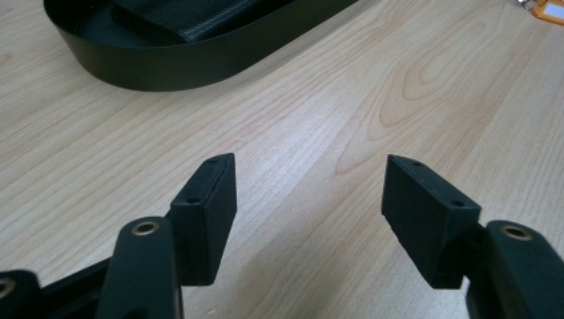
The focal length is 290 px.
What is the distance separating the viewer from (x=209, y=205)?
7.3 cm

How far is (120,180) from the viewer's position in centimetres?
14.2

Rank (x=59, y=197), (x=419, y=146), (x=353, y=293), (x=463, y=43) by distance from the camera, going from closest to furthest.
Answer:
(x=353, y=293) < (x=59, y=197) < (x=419, y=146) < (x=463, y=43)

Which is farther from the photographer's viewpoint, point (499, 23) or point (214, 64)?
point (499, 23)

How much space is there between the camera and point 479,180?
14.9 cm

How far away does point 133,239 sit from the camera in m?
0.062

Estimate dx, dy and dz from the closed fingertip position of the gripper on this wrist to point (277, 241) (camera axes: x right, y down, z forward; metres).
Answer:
(-0.012, 0.028, 0.014)

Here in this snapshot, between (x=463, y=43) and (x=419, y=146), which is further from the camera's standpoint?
(x=463, y=43)

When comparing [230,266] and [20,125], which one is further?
[20,125]

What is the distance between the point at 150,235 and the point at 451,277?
0.073 meters

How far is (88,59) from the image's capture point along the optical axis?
0.561 feet

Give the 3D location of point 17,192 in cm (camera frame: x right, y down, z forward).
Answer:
(-12.6, 1.5, 13.7)

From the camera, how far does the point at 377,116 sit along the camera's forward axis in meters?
0.173

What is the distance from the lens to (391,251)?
126 millimetres

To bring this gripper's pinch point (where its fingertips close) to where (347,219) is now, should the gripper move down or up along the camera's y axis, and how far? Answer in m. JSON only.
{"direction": "down", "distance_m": 0.020}

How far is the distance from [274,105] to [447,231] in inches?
4.97

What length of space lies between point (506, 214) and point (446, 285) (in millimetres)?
94

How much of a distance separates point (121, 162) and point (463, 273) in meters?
0.152

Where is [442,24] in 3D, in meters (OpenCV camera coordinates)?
(0.131, -0.111, 0.234)

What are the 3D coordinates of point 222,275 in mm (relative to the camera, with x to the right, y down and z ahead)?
(-24, 48, 118)

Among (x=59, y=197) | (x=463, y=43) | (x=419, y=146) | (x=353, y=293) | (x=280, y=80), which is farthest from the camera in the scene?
(x=463, y=43)

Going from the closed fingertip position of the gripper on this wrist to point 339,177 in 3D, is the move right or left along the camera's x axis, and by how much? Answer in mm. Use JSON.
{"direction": "right", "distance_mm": 20}

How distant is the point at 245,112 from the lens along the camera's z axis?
0.561 feet

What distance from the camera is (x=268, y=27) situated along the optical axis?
183mm

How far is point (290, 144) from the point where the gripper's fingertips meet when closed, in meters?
0.048

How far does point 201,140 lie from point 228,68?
0.176 ft

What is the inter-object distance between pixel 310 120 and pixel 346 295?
0.312ft
